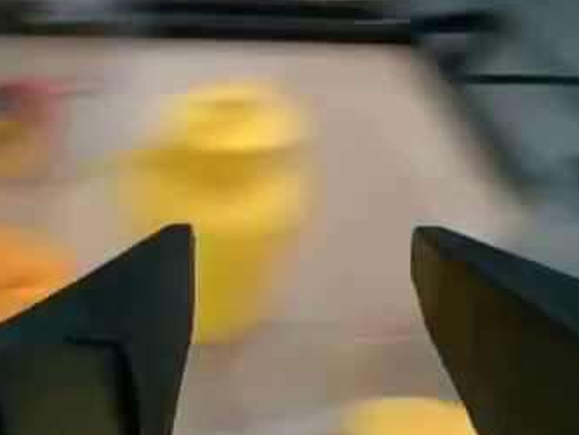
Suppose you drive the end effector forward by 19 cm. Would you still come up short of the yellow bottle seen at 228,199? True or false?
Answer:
false
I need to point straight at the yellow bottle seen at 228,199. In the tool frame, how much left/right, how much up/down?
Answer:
1.6 cm to the left and 4.8 cm down
